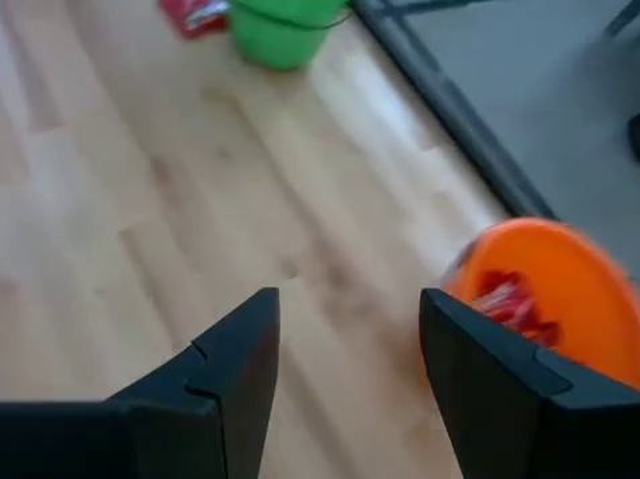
Q: I'm trying to aim at the green bucket at (278, 27) — tell me the sideways and up/down shift. (Unit: centimeters) Leave out the unit. Count right and up as positive.
A: -5.5, 10.3
Q: What is the fingertip distance to the orange bucket at (588, 299) in centimeters? Leave out the unit.
A: 34.5
Q: gripper pushed 20 cm where it points... still short of the green bucket at (278, 27)?
A: Yep.
